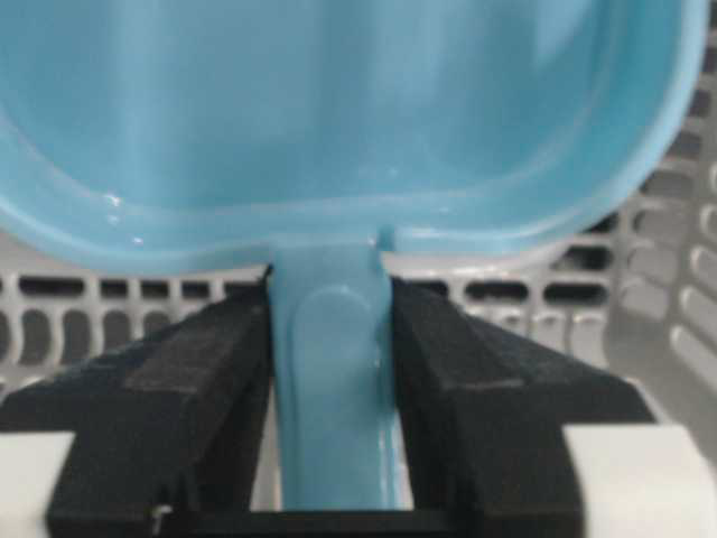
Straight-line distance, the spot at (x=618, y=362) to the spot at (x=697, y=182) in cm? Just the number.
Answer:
7.5
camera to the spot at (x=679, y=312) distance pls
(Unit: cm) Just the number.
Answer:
25.4
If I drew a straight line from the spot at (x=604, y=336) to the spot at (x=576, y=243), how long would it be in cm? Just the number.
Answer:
4.0
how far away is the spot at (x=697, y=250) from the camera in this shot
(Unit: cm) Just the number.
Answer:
24.6
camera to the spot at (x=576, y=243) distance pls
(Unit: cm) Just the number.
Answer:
26.6
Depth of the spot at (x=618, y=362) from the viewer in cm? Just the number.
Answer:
27.4
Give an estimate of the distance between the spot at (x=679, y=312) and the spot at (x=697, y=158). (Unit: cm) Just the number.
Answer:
5.5
